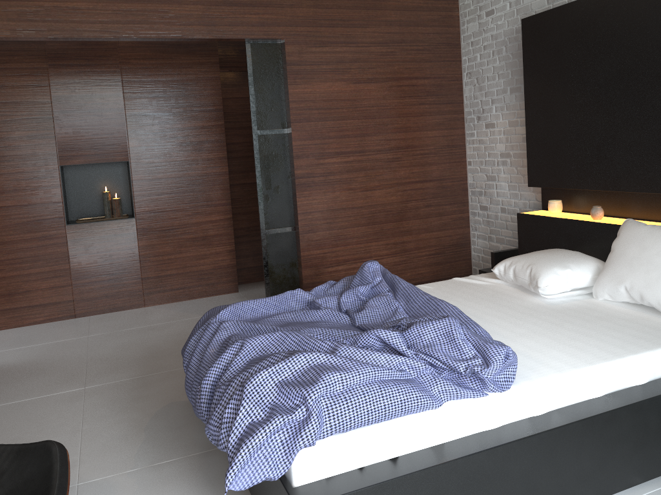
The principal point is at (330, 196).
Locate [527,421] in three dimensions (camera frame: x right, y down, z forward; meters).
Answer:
(0.66, 0.75, 1.90)

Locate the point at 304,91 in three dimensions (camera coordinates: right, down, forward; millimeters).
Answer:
(-192, -778, 4197)

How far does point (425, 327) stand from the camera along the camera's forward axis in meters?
2.00

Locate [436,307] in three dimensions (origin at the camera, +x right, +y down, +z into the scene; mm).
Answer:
(444, 465, 2382)

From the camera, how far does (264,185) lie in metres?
4.23

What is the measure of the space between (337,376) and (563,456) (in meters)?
0.81

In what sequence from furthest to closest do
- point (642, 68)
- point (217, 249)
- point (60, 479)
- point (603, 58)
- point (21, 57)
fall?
point (217, 249)
point (21, 57)
point (603, 58)
point (642, 68)
point (60, 479)

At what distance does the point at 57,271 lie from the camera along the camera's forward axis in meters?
4.77

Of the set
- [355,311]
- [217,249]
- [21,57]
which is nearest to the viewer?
[355,311]

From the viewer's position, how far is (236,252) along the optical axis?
563 centimetres

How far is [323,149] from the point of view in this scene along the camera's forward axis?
4282 millimetres

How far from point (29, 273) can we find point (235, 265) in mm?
1711

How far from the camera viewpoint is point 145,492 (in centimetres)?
223

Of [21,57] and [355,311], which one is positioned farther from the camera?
[21,57]

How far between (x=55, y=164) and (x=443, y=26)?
11.1ft

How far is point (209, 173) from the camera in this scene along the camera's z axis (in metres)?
5.19

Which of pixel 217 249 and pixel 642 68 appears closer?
pixel 642 68

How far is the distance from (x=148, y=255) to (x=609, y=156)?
3.74 m

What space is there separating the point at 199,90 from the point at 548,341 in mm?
3800

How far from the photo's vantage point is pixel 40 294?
473cm

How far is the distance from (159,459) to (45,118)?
3255 millimetres

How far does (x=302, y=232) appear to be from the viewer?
425cm
